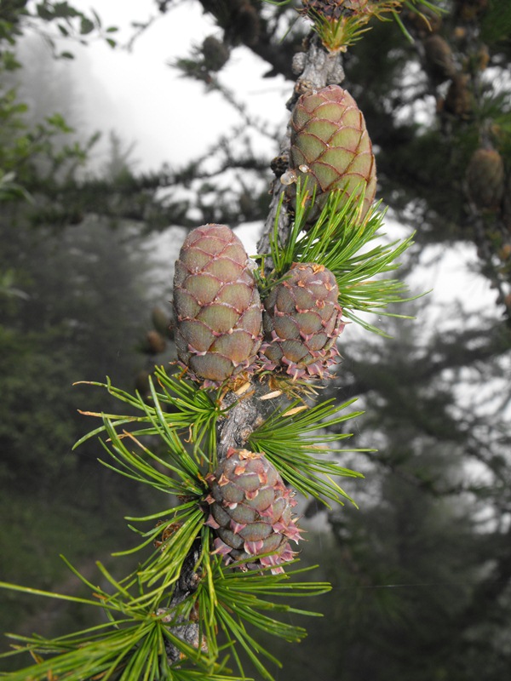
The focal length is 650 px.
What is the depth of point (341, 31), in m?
0.297
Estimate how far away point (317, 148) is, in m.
0.267
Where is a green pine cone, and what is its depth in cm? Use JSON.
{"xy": [215, 306], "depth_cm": 23.6}
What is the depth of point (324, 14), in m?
0.297
